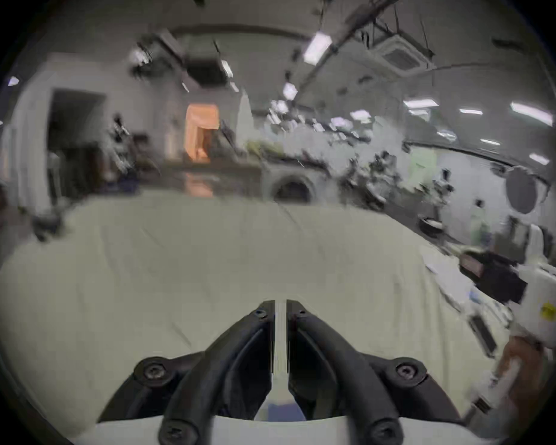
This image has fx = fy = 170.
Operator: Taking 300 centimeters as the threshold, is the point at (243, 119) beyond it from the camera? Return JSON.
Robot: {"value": true}
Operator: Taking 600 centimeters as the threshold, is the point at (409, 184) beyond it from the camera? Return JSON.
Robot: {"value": false}
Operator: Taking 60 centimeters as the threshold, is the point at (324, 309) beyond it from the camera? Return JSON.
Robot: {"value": false}
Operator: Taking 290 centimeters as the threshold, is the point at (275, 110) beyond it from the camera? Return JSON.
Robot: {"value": true}
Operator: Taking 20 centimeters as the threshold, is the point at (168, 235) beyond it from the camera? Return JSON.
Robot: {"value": true}
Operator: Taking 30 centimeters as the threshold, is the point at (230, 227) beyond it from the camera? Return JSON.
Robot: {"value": true}
